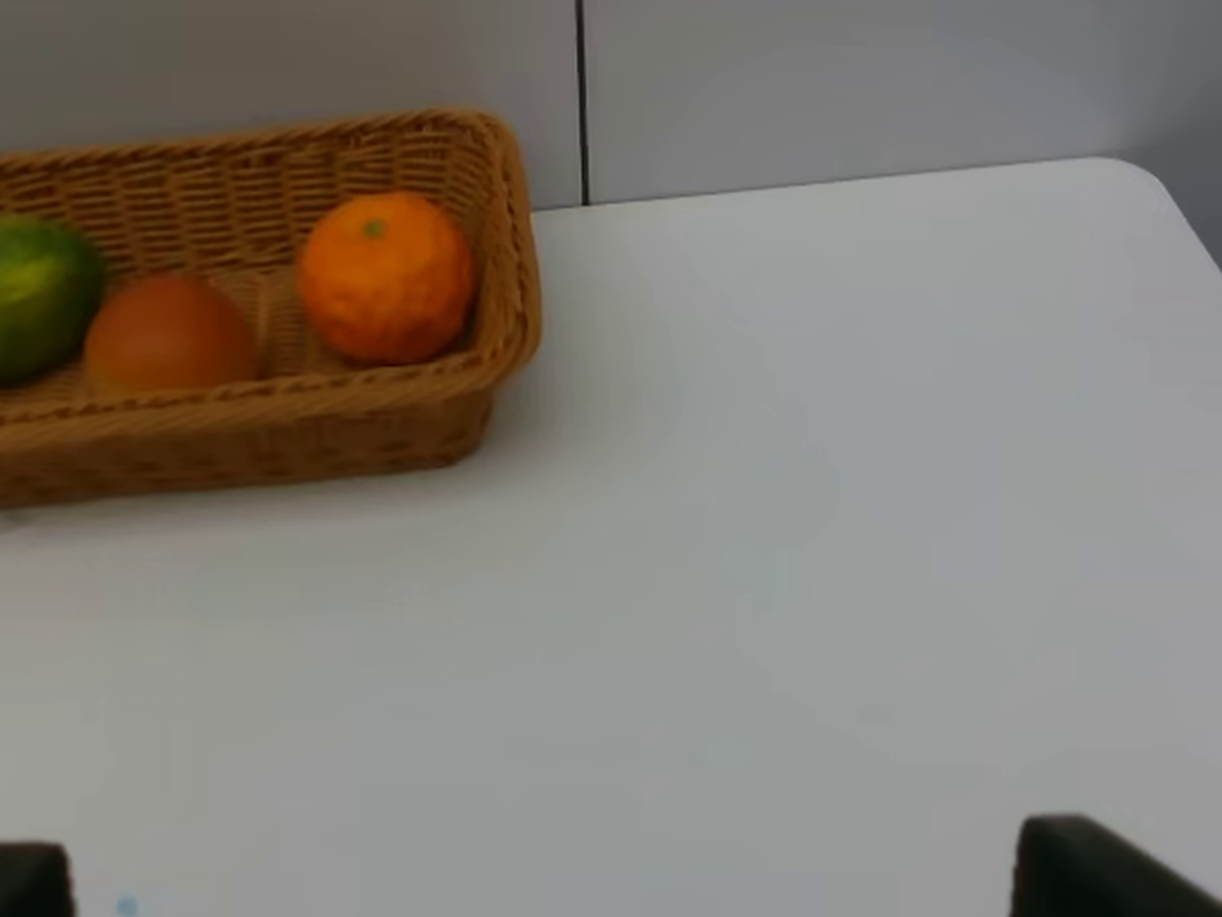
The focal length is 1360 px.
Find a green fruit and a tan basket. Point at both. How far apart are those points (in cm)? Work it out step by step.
Green fruit: at (3, 295), depth ~ 57.1 cm
Tan basket: at (222, 209), depth ~ 65.9 cm
Difference across the image ~ 9.4 cm
Depth difference = 65.9 - 57.1 = 8.8 cm
Straight-line distance = sqrt(difference across the image**2 + depth difference**2) = sqrt(9.4**2 + 8.8**2) = 12.9 cm
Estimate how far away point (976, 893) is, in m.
0.417
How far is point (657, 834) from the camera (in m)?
0.441
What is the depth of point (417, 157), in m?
0.656
